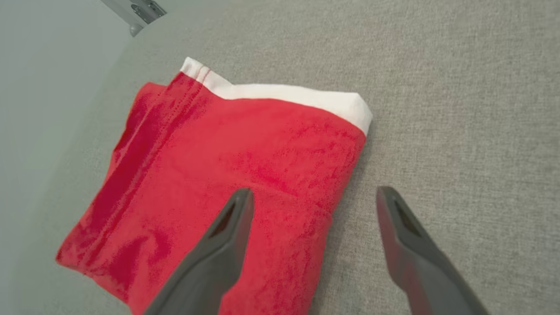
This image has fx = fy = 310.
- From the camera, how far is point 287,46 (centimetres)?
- roughly 28.2cm
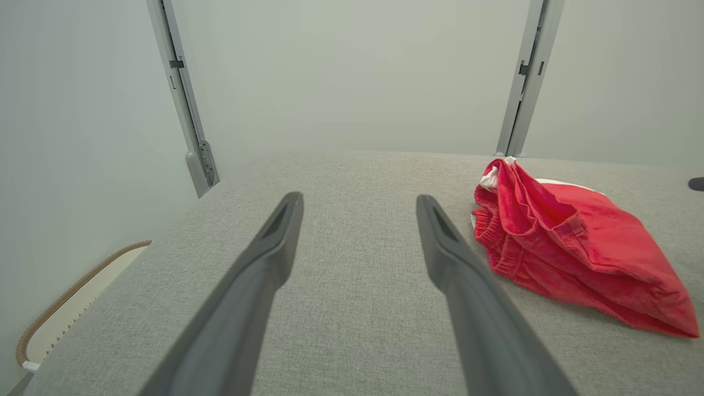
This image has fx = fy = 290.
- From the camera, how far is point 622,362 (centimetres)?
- roughly 20.5cm
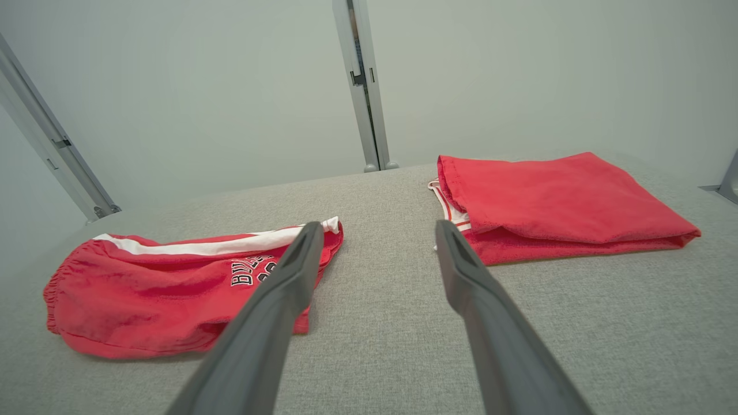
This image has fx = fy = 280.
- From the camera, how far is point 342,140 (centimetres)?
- roughly 84.9cm
